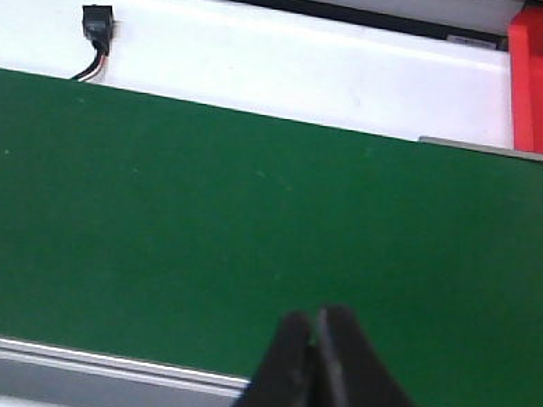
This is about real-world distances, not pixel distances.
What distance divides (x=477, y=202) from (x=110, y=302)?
7.32 inches

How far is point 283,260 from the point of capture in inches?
12.71

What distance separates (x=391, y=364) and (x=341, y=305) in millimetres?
34

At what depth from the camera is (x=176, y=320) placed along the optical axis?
30.5 centimetres

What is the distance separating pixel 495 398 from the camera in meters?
0.289

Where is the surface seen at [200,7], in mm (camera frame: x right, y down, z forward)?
(-55, -152, 530)

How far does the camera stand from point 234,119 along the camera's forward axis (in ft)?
1.212

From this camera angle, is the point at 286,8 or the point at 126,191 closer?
the point at 126,191

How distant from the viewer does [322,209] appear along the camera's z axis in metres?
0.340

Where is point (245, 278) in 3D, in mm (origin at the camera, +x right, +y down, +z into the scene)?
(-12, 35, 317)

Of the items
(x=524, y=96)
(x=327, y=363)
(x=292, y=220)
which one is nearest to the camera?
(x=327, y=363)

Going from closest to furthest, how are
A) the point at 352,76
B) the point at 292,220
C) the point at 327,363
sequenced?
the point at 327,363 < the point at 292,220 < the point at 352,76

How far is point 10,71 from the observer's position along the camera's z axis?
379 millimetres

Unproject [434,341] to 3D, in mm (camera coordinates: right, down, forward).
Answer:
(72, 61, 303)

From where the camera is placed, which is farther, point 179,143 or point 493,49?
point 493,49

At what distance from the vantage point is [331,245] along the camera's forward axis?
0.328m

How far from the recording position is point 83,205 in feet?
1.100

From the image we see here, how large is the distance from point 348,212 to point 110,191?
0.118 metres

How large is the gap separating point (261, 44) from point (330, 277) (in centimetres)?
24.7

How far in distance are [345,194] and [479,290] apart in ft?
0.263

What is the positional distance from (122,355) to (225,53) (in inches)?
10.64

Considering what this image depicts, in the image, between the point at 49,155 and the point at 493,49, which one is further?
the point at 493,49

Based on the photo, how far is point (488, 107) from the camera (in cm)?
48.4
